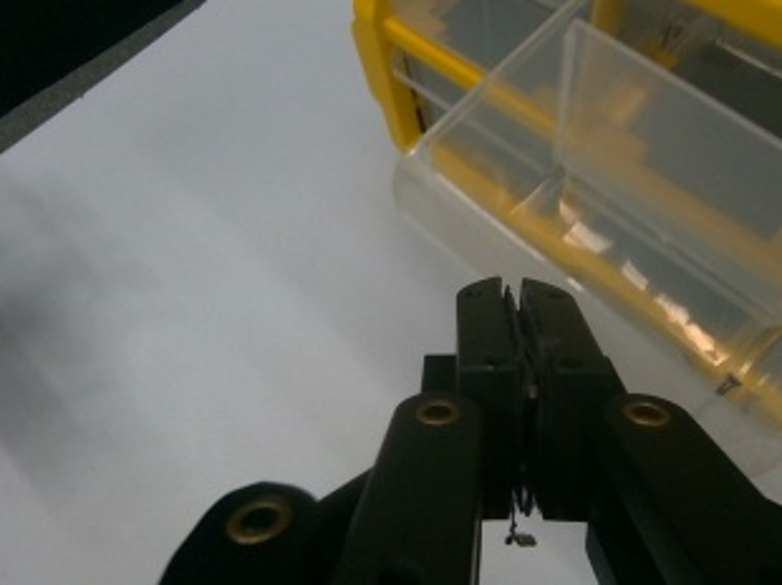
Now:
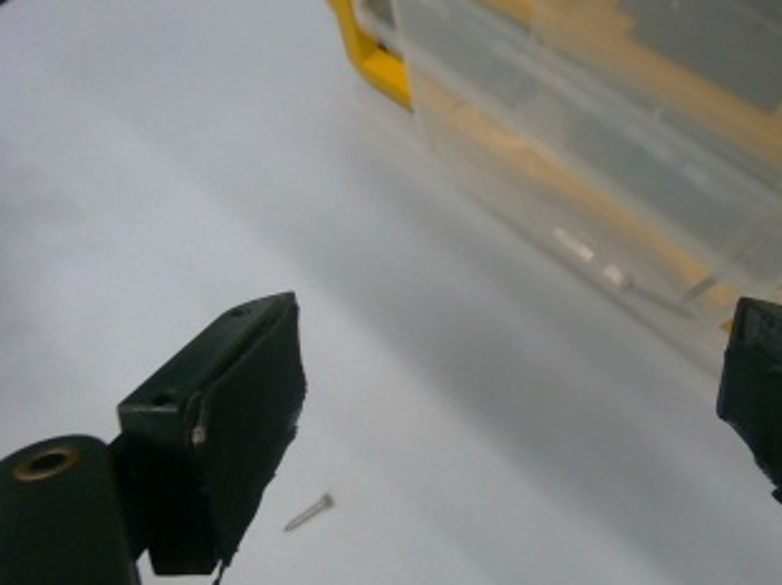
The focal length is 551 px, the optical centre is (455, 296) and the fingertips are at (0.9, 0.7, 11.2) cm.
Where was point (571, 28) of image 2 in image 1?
[589, 152]
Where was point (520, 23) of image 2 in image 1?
[545, 142]
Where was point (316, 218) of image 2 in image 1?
[361, 292]
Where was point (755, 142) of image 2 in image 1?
[754, 265]
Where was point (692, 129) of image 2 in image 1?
[698, 246]
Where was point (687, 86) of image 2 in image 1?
[693, 210]
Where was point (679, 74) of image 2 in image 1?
[686, 198]
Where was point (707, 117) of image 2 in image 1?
[711, 237]
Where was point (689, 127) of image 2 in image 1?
[696, 244]
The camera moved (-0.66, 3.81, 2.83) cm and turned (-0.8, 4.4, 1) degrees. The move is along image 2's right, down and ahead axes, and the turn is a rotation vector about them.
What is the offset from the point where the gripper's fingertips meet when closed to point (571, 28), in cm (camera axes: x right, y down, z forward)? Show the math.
Match in image 1: (589, 152)
Lens distortion: small
Corrected for the turn = (589, 152) rotated by (0.8, -4.4, -1) degrees = (543, 144)
Disparity in y = 144 - 28 = 116 px
Pixels from centre = 144 - 296 = -152 px
Depth = (focal length × move down - pixels from centre × move ahead) / disparity = (551 × 3.81 - (-152) × 2.83) / 116 = (2099.31 - (-430.16)) / 116 = 2529.47 / 116 = 21.8 cm
Right of the camera = (x - centre x) × depth / focal length = (571 - 455) × 21.8 / 551 = 4.6 cm
Down from the camera = (y - centre y) × depth / focal length = (28 - 296) × 21.8 / 551 = -10.6 cm
Offset = (right, down, depth) - fingertips = (4.6, -10.6, 21.8) - (0.9, 0.7, 11.2) = (3.7, -11.3, 10.6) cm
Would the fingertips close on that exact spot? no
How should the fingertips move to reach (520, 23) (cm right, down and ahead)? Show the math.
Match in image 1: (545, 142)
Lens distortion: small
Corrected for the turn = (545, 142) rotated by (0.8, -4.4, -1) degrees = (500, 134)
Disparity in y = 134 - 23 = 111 px
Pixels from centre = 134 - 296 = -162 px
Depth = (focal length × move down - pixels from centre × move ahead) / disparity = (551 × 3.81 - (-162) × 2.83) / 111 = (2099.31 - (-458.46)) / 111 = 2557.77 / 111 = 23.0 cm
Right of the camera = (x - centre x) × depth / focal length = (520 - 455) × 23.0 / 551 = 2.7 cm
Down from the camera = (y - centre y) × depth / focal length = (23 - 296) × 23.0 / 551 = -11.4 cm
Offset = (right, down, depth) - fingertips = (2.7, -11.4, 23.0) - (0.9, 0.7, 11.2) = (1.8, -12.1, 11.8) cm
Would the fingertips close on that exact spot? no
